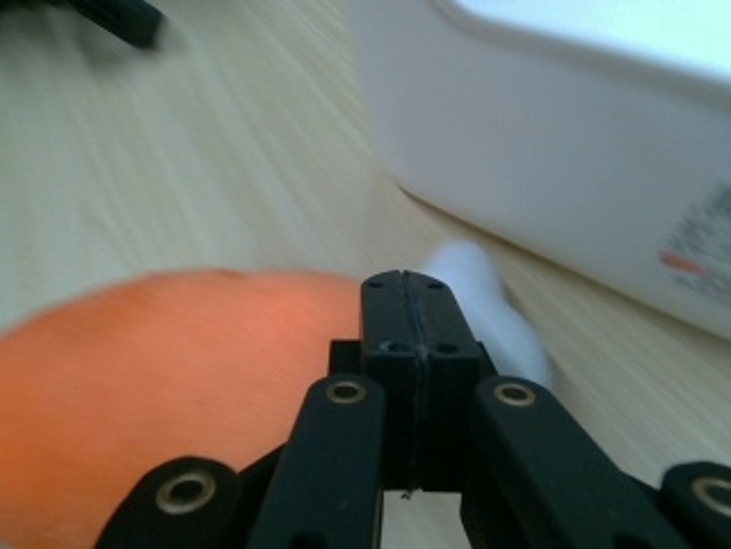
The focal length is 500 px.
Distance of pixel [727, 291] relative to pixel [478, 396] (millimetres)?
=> Roughly 95 millimeters.
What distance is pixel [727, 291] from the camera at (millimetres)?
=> Roughly 127 millimeters.
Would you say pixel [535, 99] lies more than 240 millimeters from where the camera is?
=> No.
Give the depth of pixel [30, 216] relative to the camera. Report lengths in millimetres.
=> Roughly 216 millimeters.
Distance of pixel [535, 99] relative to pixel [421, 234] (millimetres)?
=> Roughly 79 millimeters.
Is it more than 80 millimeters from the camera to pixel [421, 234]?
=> Yes.
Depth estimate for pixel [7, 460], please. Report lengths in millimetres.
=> Roughly 121 millimeters.
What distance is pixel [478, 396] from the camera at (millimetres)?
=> Roughly 70 millimeters.
